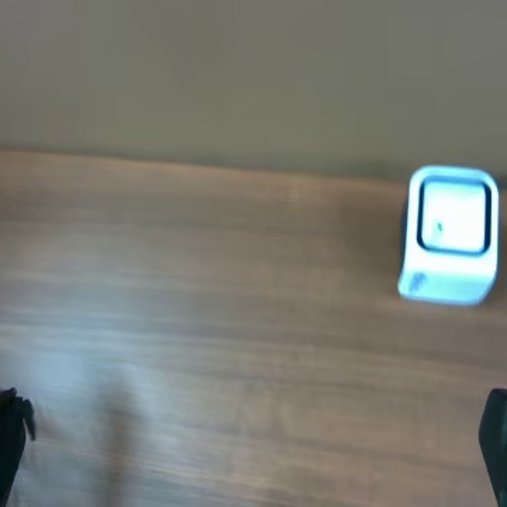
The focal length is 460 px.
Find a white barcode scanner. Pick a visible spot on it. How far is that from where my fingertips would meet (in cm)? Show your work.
Where the fingertips would meet: at (249, 416), depth ≈ 9.5 cm
White barcode scanner: at (448, 241), depth ≈ 45.9 cm
Forward = object depth − fingertip depth = 45.9 − 9.5 = 36.4 cm
Right of the fingertips ≈ 19.7 cm
Down from the fingertips ≈ -4.7 cm
Distance = √(forward² + right² + down²) = √(36.4² + 19.7² + (-4.7)²) = 41.7 cm
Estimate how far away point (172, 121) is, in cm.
59.3
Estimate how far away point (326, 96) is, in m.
0.521
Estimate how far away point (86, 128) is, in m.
0.627
